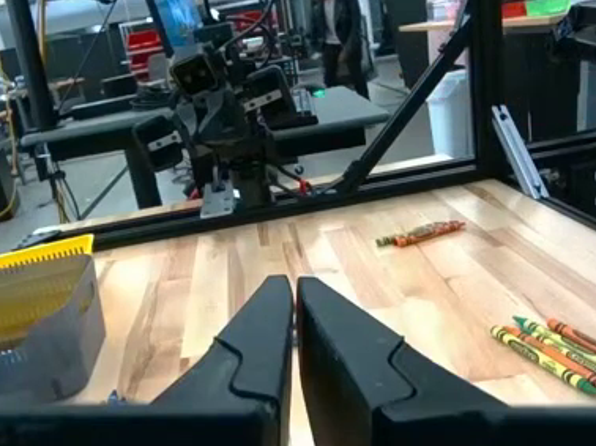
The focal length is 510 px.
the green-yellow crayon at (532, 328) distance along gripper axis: 24.8 cm
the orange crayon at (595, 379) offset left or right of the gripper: 22.1 cm to the right
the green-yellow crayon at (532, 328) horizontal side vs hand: right
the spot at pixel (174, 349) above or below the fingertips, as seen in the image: below
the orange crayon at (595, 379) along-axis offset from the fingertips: 18.2 cm
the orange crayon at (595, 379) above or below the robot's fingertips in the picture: below
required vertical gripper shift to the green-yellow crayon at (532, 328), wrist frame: 16.9 cm down
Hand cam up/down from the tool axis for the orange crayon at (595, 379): down
